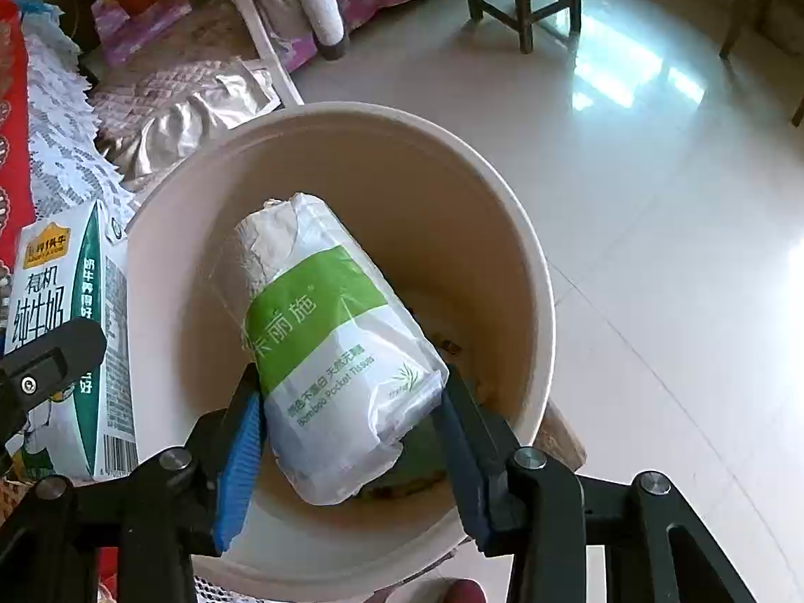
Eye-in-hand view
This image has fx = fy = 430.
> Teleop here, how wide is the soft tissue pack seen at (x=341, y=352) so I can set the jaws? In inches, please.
Approximately 1.7 in.
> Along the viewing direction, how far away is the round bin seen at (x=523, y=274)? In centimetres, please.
Approximately 17.0 cm.
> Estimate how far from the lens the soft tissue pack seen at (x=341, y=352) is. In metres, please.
Approximately 0.101 m.
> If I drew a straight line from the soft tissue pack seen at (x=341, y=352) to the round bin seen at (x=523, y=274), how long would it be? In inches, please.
Approximately 4.1 in.
